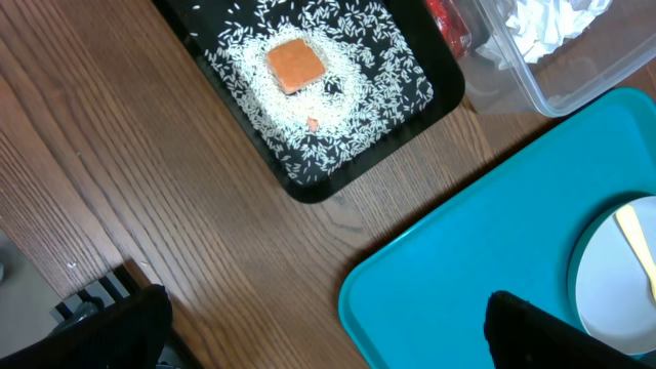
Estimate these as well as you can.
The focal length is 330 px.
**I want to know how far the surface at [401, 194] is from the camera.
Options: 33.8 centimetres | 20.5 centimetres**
33.8 centimetres

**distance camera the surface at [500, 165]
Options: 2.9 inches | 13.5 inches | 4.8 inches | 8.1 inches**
13.5 inches

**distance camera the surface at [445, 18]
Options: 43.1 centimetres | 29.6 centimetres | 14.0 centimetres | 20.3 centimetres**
29.6 centimetres

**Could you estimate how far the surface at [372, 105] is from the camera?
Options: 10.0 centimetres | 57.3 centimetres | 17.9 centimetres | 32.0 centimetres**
32.0 centimetres

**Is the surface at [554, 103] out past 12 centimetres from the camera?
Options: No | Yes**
Yes

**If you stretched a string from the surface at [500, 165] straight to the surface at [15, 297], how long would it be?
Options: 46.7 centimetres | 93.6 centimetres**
46.7 centimetres

